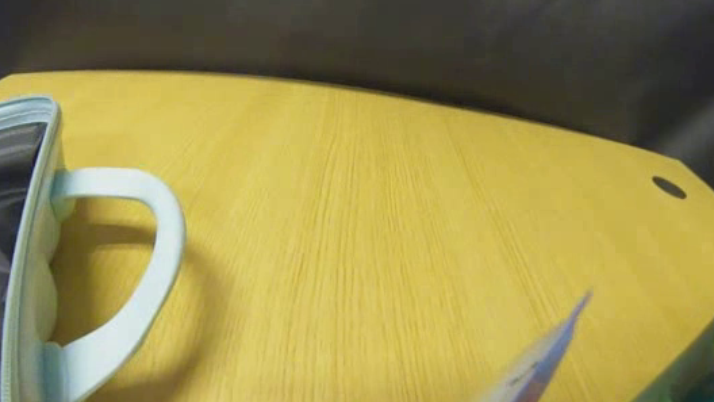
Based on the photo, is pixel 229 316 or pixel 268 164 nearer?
pixel 229 316

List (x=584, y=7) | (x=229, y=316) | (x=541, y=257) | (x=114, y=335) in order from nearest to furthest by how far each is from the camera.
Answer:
(x=114, y=335), (x=229, y=316), (x=541, y=257), (x=584, y=7)

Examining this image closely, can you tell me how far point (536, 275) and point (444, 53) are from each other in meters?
0.35

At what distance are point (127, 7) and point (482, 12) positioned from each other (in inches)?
17.73

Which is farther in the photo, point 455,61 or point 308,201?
point 455,61

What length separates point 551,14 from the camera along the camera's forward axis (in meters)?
0.46

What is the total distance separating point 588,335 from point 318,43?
0.45 metres

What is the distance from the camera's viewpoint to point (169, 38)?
0.48 m

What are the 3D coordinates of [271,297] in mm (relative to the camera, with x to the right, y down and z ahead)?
(-47, 56, 222)

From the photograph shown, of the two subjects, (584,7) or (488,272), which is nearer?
(488,272)

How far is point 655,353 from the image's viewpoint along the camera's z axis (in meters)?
0.21

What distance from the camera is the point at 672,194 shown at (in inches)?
17.24

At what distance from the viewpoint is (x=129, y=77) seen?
504mm

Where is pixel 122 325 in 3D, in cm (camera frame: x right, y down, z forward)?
(-8.6, 4.6, 13.3)

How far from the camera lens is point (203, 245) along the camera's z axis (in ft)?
0.83

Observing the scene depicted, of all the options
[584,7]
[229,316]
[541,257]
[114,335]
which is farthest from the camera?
[584,7]

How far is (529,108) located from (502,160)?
16.7cm

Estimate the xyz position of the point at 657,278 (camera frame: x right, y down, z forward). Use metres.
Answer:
(0.243, 0.067, 0.284)

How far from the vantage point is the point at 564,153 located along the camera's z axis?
1.555ft

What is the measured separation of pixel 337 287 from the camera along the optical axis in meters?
0.24

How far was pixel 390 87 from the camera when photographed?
1.742 feet

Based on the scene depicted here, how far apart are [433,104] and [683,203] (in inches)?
13.81

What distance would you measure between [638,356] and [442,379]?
0.14 meters
